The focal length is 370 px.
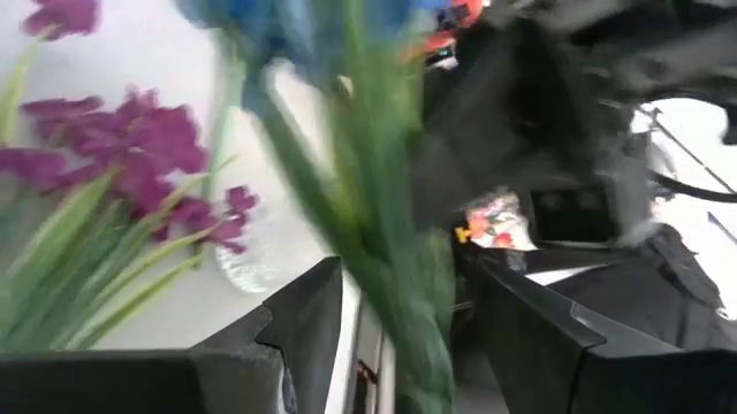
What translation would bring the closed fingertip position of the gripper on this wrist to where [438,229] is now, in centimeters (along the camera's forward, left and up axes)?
(0.4, -1.0, 1.3)

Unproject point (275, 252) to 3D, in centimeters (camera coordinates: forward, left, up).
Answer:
(31.1, 8.0, -3.5)

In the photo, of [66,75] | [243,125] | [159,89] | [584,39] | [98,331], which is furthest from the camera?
[243,125]

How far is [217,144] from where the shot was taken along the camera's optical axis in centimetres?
29.6

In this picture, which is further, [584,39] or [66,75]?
[66,75]

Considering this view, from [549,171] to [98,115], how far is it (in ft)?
0.731

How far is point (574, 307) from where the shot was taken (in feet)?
0.237

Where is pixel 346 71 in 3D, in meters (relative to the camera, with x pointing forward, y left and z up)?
(0.093, 0.006, 0.035)

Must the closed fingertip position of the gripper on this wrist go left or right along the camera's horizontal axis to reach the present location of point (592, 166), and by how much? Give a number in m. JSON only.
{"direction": "right", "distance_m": 0.056}

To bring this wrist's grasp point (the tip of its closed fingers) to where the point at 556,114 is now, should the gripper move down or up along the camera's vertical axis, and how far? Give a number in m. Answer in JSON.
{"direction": "up", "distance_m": 0.048}

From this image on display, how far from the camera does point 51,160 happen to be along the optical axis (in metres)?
0.168

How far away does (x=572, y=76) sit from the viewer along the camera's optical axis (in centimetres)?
10.3

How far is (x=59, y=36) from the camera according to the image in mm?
198

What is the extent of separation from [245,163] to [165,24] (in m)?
0.121

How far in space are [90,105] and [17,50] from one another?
0.038m

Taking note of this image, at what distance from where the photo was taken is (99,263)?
0.569 ft

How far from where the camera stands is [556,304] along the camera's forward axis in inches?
2.91

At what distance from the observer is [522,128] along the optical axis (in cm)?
11.7

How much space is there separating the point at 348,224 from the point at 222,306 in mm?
186

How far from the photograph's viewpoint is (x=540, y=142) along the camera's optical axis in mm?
117

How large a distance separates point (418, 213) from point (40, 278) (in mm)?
156

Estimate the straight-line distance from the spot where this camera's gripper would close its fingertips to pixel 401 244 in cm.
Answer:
1.0

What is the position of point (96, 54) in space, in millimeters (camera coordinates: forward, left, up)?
(225, 168, 95)

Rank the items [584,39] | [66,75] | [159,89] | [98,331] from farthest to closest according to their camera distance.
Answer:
1. [159,89]
2. [66,75]
3. [98,331]
4. [584,39]

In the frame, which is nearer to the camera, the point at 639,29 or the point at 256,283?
the point at 639,29

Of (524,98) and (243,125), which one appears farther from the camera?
(243,125)

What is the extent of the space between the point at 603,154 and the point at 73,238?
0.208 m
